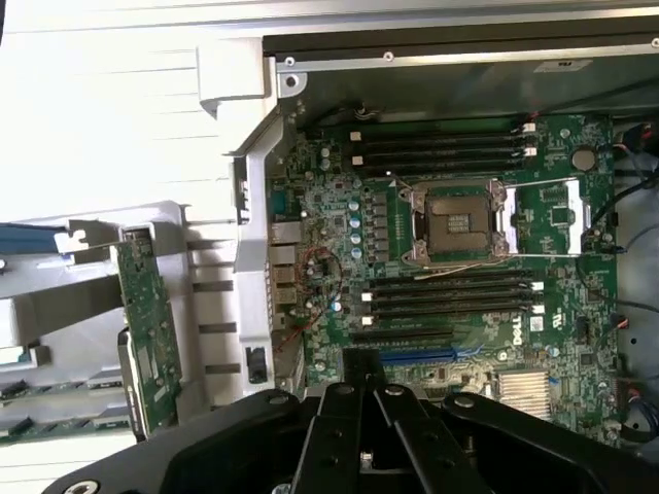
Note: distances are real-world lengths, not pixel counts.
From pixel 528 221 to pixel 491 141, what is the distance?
79mm

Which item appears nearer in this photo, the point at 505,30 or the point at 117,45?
the point at 505,30

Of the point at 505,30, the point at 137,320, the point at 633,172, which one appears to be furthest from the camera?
the point at 633,172

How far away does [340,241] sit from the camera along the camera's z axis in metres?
0.361

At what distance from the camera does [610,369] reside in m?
0.369

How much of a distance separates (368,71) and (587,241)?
0.271 meters

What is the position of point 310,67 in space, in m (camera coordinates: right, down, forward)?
(-0.010, -0.094, 0.205)

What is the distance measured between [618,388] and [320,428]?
398 millimetres

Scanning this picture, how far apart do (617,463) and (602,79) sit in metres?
0.282

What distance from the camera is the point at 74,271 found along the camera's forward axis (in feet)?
1.204

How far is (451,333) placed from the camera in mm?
361

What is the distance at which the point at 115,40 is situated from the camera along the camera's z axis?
36.8cm

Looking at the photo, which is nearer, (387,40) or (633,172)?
(387,40)

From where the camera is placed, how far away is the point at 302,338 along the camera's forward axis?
0.363 meters

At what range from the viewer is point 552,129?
35.9 centimetres

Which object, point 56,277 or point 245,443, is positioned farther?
point 56,277

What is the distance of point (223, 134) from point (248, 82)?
2.9cm

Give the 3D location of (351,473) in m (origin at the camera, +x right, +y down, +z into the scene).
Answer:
(0.004, 0.040, 0.071)

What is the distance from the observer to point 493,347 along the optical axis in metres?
0.367

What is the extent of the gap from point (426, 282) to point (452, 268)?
2.6 centimetres

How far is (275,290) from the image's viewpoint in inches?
13.54

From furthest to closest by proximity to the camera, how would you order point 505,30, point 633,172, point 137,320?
point 633,172 → point 137,320 → point 505,30

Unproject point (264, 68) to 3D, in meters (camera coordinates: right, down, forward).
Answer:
(-0.033, -0.094, 0.206)
